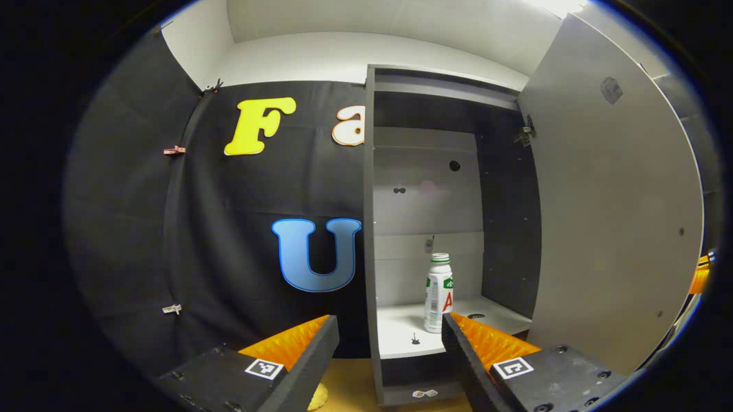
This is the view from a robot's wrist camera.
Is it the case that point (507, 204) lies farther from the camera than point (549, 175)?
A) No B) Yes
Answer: B) Yes
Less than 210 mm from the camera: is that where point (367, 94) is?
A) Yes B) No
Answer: B) No
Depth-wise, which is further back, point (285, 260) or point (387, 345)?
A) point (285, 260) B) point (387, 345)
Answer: A) point (285, 260)
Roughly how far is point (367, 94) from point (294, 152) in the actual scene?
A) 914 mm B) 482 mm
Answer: B) 482 mm
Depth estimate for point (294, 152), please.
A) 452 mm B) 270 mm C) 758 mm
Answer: C) 758 mm
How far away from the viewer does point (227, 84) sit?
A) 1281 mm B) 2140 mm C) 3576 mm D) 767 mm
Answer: D) 767 mm
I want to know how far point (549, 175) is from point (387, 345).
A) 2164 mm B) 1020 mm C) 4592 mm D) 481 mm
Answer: D) 481 mm
